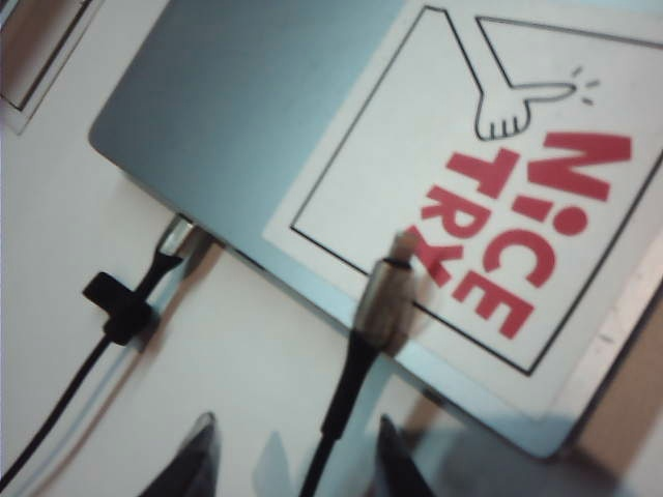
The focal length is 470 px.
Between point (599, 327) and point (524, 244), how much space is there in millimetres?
22

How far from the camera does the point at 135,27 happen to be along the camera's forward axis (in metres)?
0.279

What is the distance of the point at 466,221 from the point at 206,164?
3.91 inches

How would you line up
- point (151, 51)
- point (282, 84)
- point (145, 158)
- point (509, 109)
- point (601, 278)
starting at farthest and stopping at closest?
point (151, 51) > point (145, 158) > point (282, 84) > point (509, 109) > point (601, 278)

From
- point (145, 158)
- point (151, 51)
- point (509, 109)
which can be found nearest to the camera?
point (509, 109)

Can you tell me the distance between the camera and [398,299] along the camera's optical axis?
0.106 m

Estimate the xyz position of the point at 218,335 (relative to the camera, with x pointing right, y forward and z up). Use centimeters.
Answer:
(-4.4, 16.8, -3.1)

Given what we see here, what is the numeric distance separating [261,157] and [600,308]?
10.8 cm

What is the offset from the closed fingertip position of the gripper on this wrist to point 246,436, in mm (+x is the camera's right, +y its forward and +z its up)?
(-20, 53, -21)

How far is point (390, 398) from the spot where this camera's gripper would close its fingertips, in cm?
4.1

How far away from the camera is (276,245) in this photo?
0.139 m

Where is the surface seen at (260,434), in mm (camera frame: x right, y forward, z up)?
(-25, 146, -57)

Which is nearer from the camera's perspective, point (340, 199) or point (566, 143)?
point (566, 143)

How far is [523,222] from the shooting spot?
10.4 centimetres

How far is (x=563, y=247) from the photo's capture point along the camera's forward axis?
0.099 meters

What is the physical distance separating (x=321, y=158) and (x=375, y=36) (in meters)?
0.043

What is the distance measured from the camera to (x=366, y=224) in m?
0.125

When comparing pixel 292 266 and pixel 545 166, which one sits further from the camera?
pixel 292 266

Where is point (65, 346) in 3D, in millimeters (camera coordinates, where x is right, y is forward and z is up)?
(-123, 212, -43)

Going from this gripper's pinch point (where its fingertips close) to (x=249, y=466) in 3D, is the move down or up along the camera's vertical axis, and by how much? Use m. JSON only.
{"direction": "down", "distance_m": 0.028}

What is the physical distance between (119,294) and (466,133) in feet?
0.504

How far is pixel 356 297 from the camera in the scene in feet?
0.390

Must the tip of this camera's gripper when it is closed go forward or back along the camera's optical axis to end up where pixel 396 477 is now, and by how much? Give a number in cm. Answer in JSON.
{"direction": "back", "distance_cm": 1.7}

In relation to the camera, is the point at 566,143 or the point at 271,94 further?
the point at 271,94

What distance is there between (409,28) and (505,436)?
0.374ft

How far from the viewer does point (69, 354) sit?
20.8cm

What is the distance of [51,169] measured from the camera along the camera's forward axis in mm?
274
